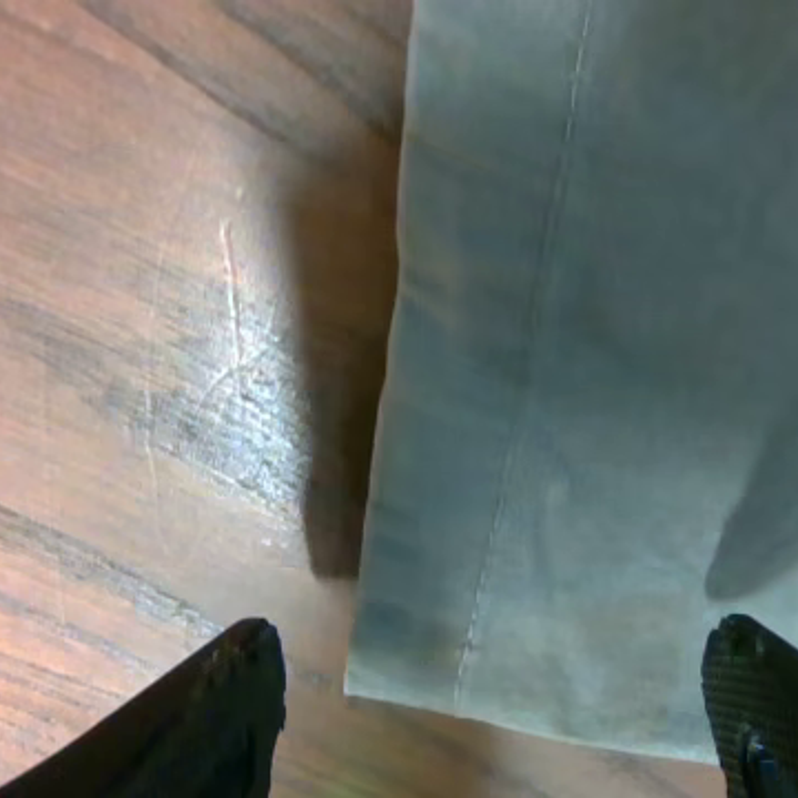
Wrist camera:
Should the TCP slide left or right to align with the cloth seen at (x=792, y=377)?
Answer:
right
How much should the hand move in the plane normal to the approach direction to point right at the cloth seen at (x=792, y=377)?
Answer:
right by 3.9 centimetres / up by 3.4 centimetres
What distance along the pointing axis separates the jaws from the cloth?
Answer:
1.4 centimetres
